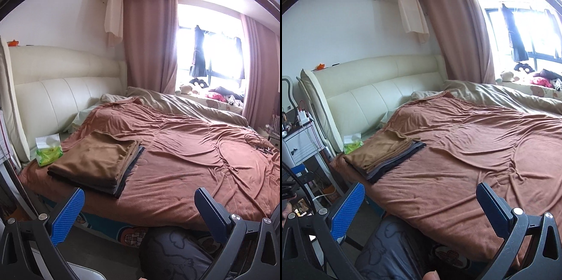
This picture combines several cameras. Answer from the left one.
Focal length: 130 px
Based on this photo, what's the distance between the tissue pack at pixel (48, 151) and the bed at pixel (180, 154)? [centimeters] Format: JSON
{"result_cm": 63.0}
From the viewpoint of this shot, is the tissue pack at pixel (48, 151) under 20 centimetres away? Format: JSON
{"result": false}
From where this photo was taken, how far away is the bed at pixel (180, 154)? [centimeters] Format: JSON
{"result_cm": 64.5}
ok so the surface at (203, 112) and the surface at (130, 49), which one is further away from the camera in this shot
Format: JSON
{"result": "surface at (130, 49)"}
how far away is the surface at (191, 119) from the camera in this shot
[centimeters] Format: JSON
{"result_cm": 114.0}
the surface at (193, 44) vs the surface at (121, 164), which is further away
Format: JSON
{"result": "surface at (193, 44)"}
